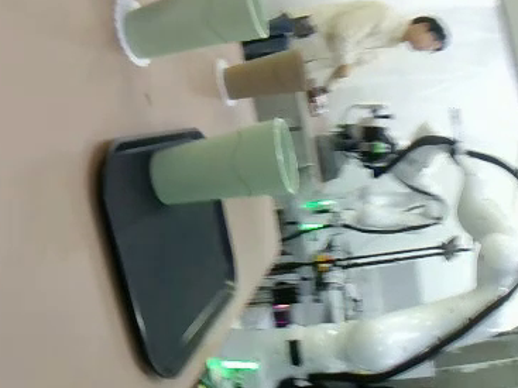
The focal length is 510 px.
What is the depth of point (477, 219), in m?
1.118
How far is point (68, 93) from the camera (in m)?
0.432
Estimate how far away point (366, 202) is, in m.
2.630
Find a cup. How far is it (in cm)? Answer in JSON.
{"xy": [249, 161], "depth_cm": 54.4}
